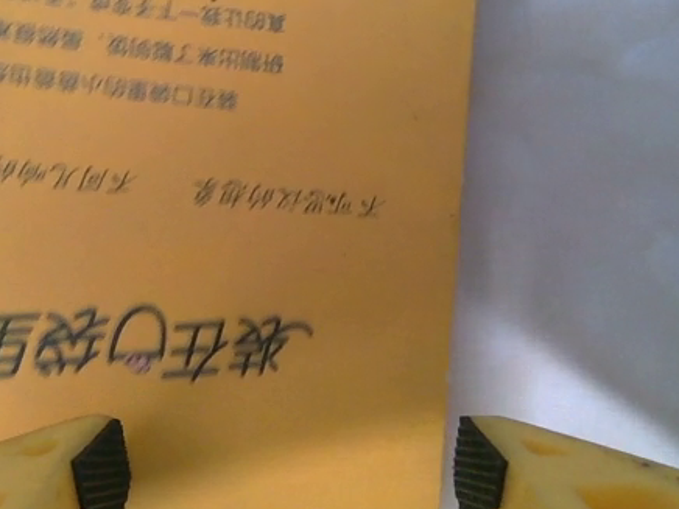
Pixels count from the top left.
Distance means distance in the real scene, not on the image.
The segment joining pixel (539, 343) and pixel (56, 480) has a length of 8.2 centimeters.
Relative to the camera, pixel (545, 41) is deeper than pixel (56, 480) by 4.0 centimeters.
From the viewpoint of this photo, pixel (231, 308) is 10.1 centimeters away.
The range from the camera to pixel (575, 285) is 11.1 centimeters.
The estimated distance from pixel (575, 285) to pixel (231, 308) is 6.0 centimeters.
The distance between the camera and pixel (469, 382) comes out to 12.2 centimeters.
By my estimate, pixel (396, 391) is 10.8 centimeters from the camera.
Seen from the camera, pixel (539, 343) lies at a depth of 11.5 centimeters.
